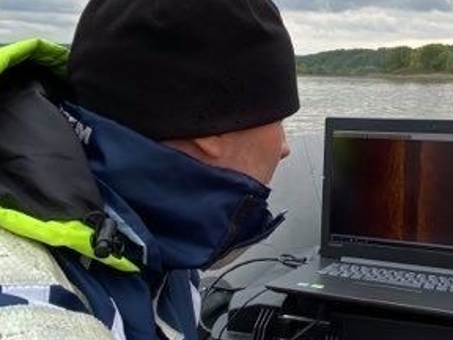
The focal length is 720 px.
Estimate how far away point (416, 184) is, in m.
1.18
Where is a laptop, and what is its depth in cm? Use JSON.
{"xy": [447, 225], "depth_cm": 115.6}
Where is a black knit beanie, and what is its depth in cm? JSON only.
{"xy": [183, 51], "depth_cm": 73.5}
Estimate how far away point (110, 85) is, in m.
0.73
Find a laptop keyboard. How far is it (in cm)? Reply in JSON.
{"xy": [433, 282], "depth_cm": 103.3}
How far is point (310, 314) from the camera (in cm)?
99.9
